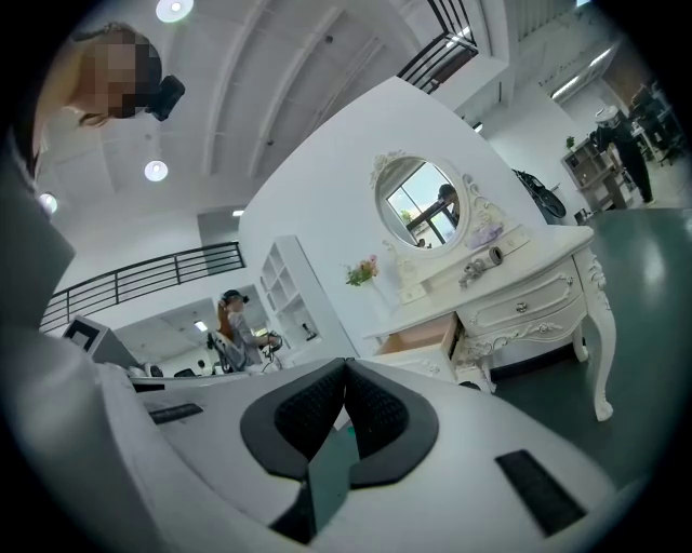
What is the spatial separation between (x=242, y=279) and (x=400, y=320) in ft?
12.777

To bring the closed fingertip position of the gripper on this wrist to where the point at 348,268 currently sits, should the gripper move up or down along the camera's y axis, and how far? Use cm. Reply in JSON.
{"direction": "up", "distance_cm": 9.5}

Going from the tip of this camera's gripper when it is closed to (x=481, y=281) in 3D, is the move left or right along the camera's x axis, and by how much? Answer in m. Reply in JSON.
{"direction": "right", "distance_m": 0.505}

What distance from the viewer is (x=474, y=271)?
0.531 m

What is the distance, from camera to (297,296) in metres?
1.626

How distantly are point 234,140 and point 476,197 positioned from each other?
607.1 centimetres

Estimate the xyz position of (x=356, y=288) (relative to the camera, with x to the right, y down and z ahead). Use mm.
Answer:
(82, 110, 1361)

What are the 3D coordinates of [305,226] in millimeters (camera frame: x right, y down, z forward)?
(-424, -515, 1625)

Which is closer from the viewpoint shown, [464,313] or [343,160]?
[464,313]

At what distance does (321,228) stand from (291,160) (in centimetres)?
93.3

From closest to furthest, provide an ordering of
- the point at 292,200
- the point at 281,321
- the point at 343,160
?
1. the point at 343,160
2. the point at 292,200
3. the point at 281,321

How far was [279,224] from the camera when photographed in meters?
2.001

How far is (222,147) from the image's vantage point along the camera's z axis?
341.2 cm

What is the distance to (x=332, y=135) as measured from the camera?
109.7 centimetres

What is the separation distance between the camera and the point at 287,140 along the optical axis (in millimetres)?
4207

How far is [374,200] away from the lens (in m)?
1.000

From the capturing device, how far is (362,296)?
1.335 meters

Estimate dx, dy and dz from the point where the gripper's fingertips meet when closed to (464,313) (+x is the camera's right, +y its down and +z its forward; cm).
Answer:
(40.9, 7.6, 37.4)

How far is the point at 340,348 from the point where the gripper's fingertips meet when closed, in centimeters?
154.1

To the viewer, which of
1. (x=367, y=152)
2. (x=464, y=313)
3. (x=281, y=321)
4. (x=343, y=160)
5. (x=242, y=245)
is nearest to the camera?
(x=464, y=313)

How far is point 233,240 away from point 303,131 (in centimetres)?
405.1

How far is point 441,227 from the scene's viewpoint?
80.8 cm

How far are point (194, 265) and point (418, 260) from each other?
14.853ft

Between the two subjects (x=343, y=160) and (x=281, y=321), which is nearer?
(x=343, y=160)

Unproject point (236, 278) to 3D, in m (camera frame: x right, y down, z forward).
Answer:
(-2.598, 0.052, 3.434)

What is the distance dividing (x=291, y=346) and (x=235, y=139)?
5.765m

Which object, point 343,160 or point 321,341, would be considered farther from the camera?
point 321,341
